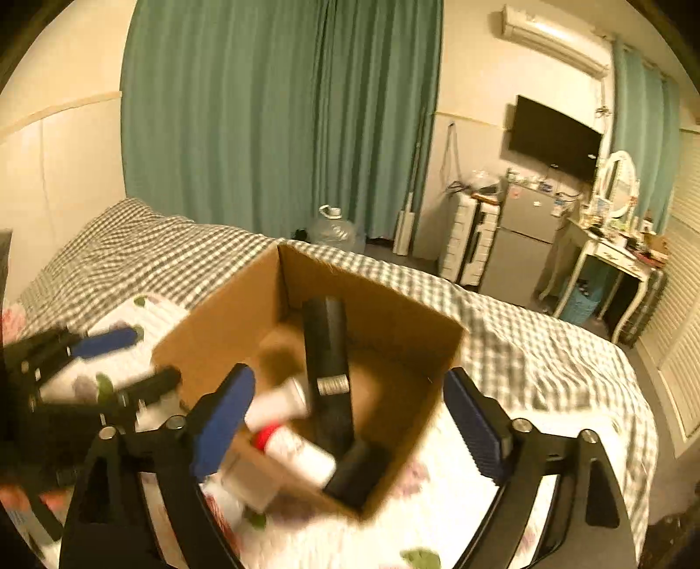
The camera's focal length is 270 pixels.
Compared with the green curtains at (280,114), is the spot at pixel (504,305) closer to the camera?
yes

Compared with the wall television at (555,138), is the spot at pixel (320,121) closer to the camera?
no

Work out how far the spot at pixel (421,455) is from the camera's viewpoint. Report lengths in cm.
23.6 cm

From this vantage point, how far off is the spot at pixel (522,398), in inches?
10.0 in

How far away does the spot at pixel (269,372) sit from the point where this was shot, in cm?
30.1 cm

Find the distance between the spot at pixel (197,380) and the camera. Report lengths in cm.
24.5 cm

